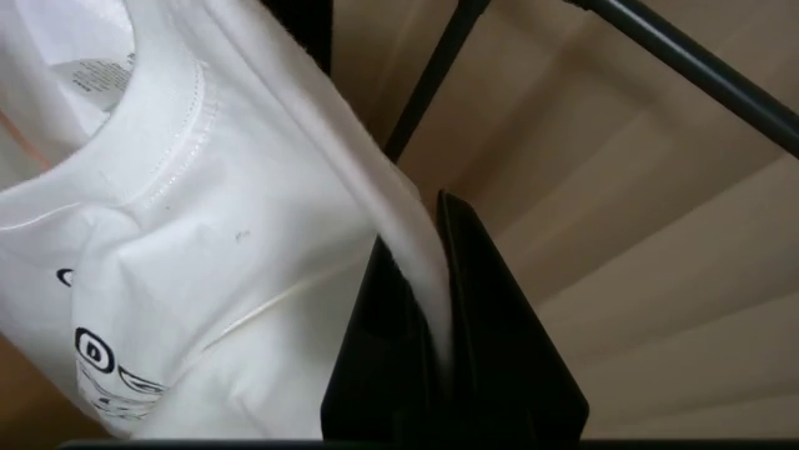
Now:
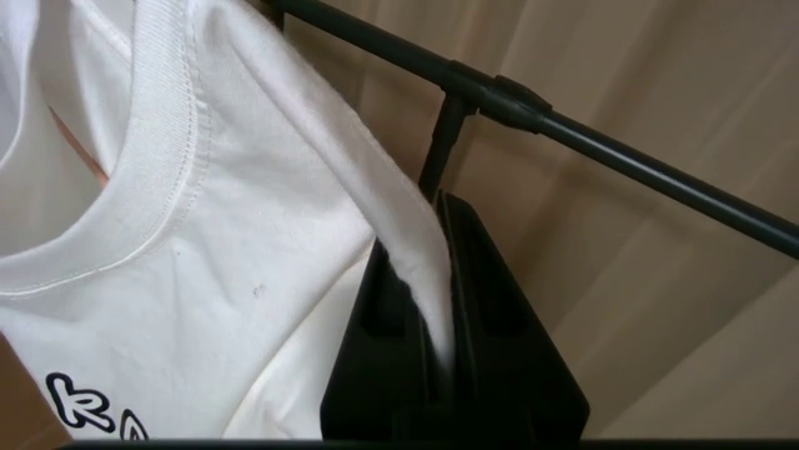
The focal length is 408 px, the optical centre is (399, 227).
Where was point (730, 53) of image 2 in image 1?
out of view
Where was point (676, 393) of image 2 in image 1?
[621, 269]
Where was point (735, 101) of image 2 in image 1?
out of view
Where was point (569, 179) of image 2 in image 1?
[571, 61]
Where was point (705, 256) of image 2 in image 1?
[685, 151]
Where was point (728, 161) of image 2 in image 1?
[740, 55]
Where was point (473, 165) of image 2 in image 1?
[470, 36]
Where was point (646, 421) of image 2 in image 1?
[588, 291]
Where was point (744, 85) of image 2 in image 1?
out of view
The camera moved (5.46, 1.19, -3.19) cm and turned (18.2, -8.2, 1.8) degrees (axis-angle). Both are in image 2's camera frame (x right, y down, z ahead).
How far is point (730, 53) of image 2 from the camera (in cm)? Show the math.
Match in image 1: out of view, so can't triangulate
Depth by eye ≈ 39.0 cm
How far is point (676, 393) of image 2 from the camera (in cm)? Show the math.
Match in image 1: (621, 269)
Lens distortion: small
Without the rotation = (621, 269) rotated by (-18.2, 8.2, -1.8) degrees = (734, 412)
Shift in x = 734 - 676 = 58 px
Pixels from centre = 734 - 399 = 335 px
Depth = (focal length × move right - pixels from centre × move ahead) / shift = (408 × 5.46 - 335 × (-3.19)) / 58 = (2227.68 - (-1068.65)) / 58 = 3296.33 / 58 = 56.8 cm
